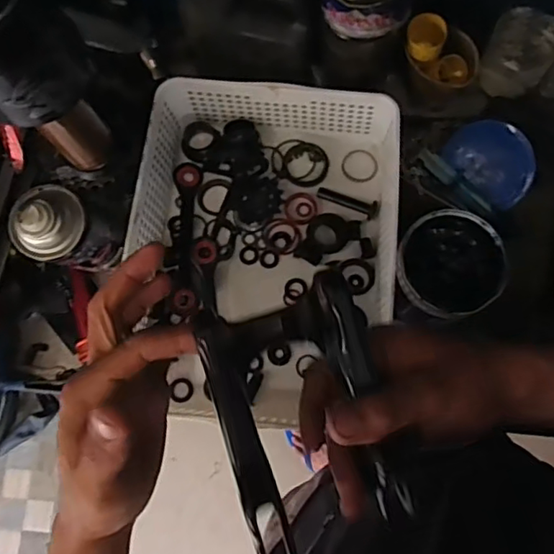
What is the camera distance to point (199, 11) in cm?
51.8

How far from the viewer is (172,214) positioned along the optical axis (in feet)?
2.046

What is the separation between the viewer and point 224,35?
0.540 meters

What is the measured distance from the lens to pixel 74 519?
0.328 meters

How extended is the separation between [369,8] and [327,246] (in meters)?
0.238

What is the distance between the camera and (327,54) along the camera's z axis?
54.2 centimetres

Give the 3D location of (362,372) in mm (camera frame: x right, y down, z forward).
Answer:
(52, 56, 341)

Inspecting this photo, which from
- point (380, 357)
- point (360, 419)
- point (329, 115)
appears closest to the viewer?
point (360, 419)

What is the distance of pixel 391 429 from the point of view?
31.3cm

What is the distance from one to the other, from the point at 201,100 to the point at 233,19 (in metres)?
0.101

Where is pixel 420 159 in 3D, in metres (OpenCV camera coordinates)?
(0.158, -0.130, 0.614)

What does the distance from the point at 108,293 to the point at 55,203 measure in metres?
0.157

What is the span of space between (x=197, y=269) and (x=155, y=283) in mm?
211

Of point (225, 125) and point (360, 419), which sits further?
point (225, 125)

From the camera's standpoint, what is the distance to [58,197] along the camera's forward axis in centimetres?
48.5

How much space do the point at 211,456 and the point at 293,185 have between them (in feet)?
3.150

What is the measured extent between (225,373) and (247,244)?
11.50 inches

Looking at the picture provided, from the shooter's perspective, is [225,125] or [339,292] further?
[225,125]

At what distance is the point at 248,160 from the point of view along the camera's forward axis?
62.2 cm

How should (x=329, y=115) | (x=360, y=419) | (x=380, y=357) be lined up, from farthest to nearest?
1. (x=329, y=115)
2. (x=380, y=357)
3. (x=360, y=419)

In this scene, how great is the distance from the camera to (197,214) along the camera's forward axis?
2.019 feet

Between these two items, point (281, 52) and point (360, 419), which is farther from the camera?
point (281, 52)

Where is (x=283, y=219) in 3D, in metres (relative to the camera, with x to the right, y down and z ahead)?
(0.008, -0.063, 0.610)
